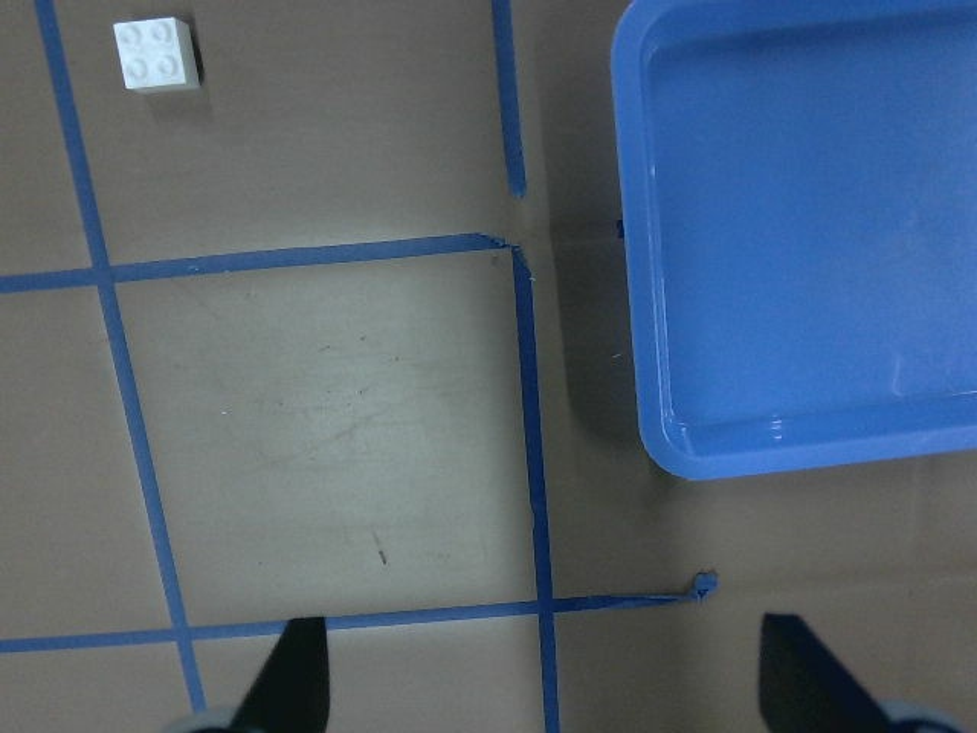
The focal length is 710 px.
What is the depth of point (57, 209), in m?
0.401
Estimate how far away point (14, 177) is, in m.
0.396
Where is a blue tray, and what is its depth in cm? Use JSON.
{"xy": [799, 136], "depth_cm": 38.9}
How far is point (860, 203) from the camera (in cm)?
39.8
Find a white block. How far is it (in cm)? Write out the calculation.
Pixel: (157, 60)
Edge pixels: (121, 61), (193, 49)
Apparent span = √((193 - 121)² + (61 - 49)²) = 73 px
True span ≈ 3.6 cm
Depth = focal length × true span / apparent span = 710 × 3.6 / 73 = 35.0 cm
